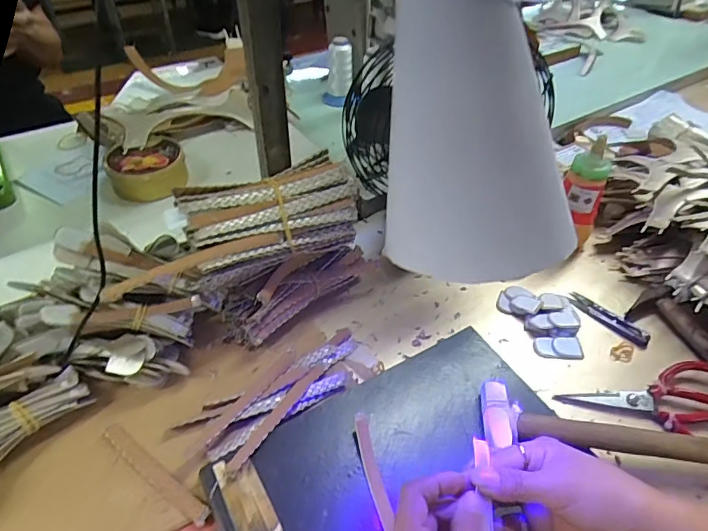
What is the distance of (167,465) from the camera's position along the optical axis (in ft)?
1.398

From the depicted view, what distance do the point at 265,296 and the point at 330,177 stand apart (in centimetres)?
14.1

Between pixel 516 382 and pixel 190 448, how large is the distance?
31.4 cm

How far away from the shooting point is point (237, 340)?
517 millimetres

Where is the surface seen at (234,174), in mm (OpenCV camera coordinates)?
(-164, -126, 659)

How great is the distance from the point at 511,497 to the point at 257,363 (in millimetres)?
284

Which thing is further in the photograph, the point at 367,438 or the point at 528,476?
the point at 367,438

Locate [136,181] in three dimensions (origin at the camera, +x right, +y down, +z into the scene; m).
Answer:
(-0.268, -0.103, 0.591)

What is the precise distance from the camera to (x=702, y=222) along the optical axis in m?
0.549

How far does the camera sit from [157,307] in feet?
1.629

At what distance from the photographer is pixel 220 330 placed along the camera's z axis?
1.738 ft

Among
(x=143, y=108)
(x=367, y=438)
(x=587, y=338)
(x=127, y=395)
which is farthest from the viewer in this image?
(x=143, y=108)

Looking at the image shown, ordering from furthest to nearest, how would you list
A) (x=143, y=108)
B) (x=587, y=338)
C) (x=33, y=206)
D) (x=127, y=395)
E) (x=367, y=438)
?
(x=143, y=108) → (x=33, y=206) → (x=587, y=338) → (x=127, y=395) → (x=367, y=438)

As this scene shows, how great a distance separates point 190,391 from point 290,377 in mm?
100

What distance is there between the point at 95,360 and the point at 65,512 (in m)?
0.133

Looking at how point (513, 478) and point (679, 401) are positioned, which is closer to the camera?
point (513, 478)

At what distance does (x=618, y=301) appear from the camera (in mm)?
581

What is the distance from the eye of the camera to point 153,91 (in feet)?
2.687

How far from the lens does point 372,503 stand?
1.281ft

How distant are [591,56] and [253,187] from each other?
3.206 ft

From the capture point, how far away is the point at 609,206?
2.339 ft

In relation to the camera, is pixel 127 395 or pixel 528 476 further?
pixel 127 395

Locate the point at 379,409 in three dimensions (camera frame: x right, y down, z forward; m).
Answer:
(0.025, 0.137, 0.453)
